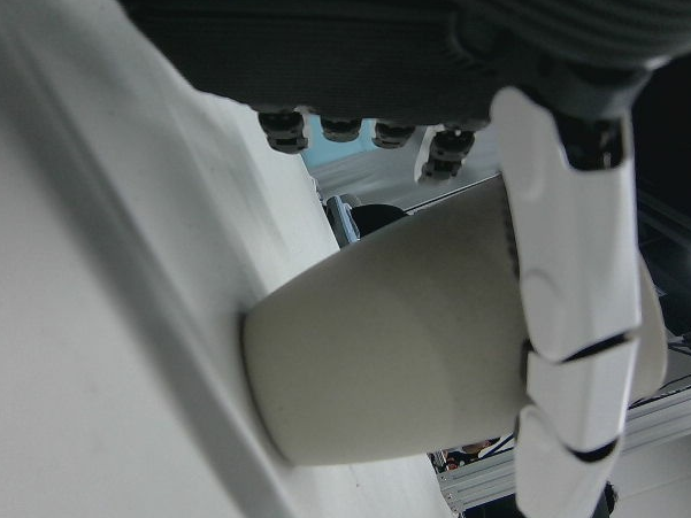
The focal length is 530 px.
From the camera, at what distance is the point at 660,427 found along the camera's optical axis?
0.82m

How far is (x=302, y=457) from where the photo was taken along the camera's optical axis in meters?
0.15

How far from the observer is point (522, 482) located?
114 mm

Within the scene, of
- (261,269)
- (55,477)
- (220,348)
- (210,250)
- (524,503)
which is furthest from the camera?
(261,269)

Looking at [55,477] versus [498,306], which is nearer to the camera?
[55,477]

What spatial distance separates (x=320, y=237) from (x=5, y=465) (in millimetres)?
431

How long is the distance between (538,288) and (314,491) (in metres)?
0.13

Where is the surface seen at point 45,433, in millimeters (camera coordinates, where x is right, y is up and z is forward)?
(-40, -23, 71)

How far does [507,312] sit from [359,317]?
0.116 ft

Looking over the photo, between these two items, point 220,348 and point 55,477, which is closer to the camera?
point 55,477

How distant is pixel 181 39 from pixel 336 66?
24 millimetres

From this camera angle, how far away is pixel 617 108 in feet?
0.22

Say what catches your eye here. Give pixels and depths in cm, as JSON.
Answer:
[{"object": "cup", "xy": [396, 345], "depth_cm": 12.7}]

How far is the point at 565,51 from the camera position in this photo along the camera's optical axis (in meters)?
0.06

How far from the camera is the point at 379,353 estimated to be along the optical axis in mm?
129

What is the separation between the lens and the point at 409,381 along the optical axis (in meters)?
0.13

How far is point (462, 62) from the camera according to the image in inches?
3.15

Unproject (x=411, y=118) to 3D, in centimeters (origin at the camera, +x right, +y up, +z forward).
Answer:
(1.2, 2.5, 9.6)
